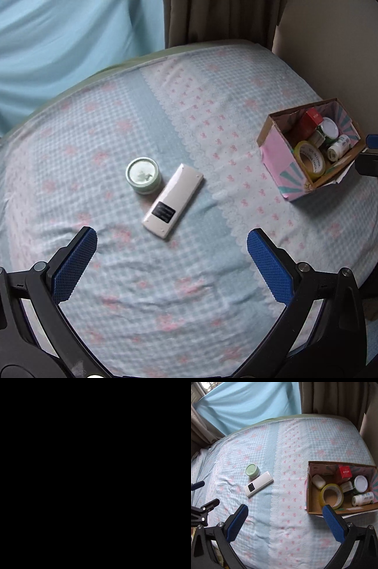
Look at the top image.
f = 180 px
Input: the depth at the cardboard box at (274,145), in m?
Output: 0.338 meters
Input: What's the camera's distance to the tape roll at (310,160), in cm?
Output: 39.4 centimeters
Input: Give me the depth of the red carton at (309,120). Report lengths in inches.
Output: 12.7 inches
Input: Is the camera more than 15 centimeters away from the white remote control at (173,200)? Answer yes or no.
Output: yes
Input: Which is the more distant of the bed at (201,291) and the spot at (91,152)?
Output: the spot at (91,152)
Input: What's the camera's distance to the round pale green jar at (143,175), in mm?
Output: 347 millimeters
